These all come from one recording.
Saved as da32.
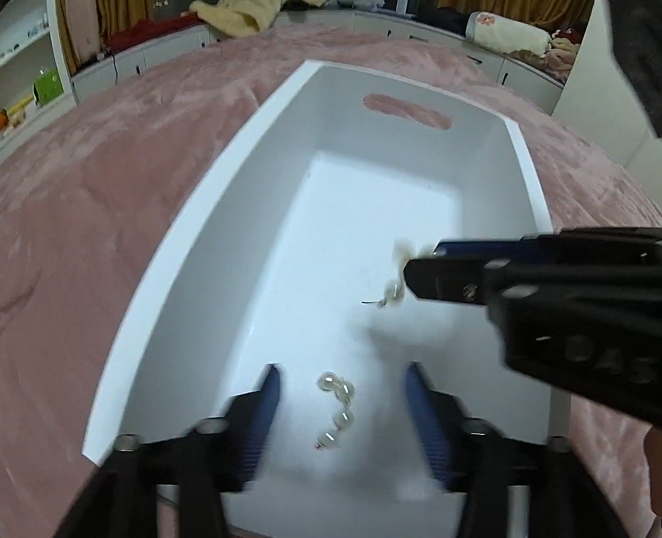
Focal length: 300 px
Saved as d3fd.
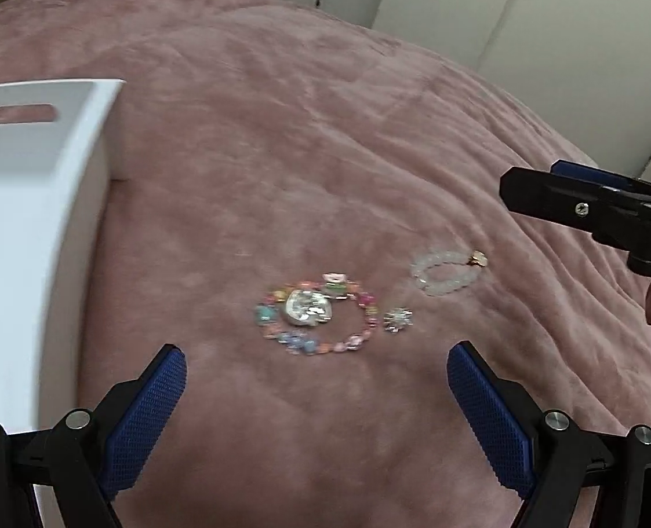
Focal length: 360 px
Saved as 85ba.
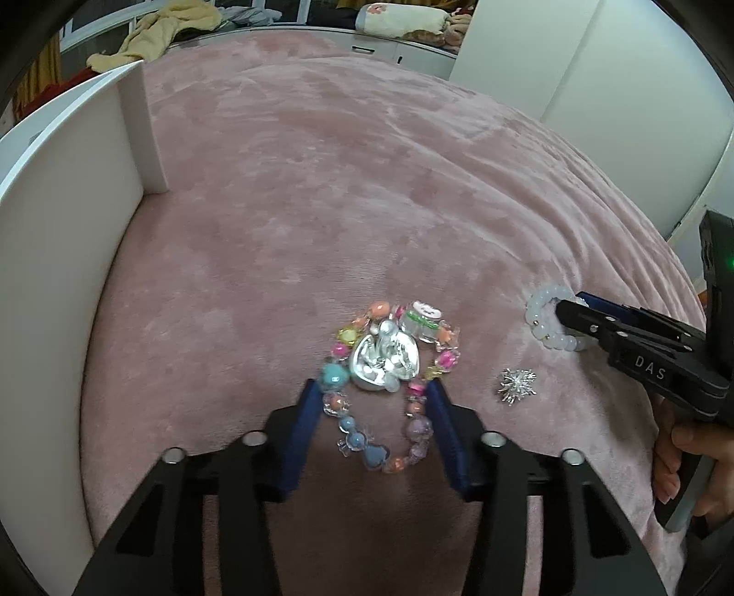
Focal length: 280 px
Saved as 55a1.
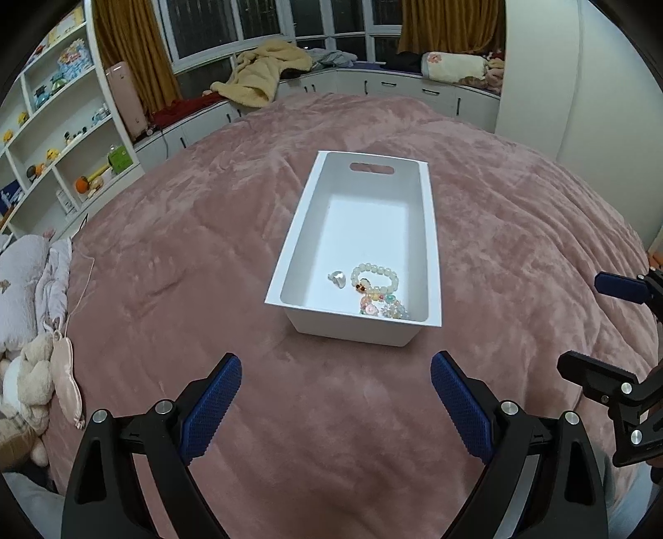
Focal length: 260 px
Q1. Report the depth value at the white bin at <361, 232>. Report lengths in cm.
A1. 42.5 centimetres or so.

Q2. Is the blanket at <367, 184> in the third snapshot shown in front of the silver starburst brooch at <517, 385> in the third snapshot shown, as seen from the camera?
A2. Nope

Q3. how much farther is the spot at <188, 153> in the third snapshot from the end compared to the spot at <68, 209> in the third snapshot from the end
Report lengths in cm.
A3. I'd say 15.8 centimetres.

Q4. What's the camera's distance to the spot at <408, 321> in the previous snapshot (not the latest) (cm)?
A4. About 13.3 centimetres from the camera.

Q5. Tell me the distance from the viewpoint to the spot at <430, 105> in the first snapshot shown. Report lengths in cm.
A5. Estimated at 21.1 centimetres.

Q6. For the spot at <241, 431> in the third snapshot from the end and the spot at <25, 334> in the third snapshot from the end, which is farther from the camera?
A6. It's the spot at <241, 431> in the third snapshot from the end.

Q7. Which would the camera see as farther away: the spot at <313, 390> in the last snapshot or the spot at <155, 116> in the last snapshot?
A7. My answer is the spot at <155, 116> in the last snapshot.

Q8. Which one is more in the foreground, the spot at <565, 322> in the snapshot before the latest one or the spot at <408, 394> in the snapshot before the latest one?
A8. That's the spot at <408, 394> in the snapshot before the latest one.

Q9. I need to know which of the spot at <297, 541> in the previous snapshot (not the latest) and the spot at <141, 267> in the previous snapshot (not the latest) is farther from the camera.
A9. The spot at <141, 267> in the previous snapshot (not the latest) sits farther back.

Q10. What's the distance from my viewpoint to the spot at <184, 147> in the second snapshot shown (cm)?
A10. About 29.4 centimetres.

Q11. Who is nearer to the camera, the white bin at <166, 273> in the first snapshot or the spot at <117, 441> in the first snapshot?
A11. The spot at <117, 441> in the first snapshot is in front.

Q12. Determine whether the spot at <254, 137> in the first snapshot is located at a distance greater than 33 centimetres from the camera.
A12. Nope

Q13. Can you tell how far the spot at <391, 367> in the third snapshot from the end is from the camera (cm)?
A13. The spot at <391, 367> in the third snapshot from the end sits about 23.3 centimetres away.

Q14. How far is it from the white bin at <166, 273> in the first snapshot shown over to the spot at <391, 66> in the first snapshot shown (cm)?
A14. Roughly 52.4 centimetres.

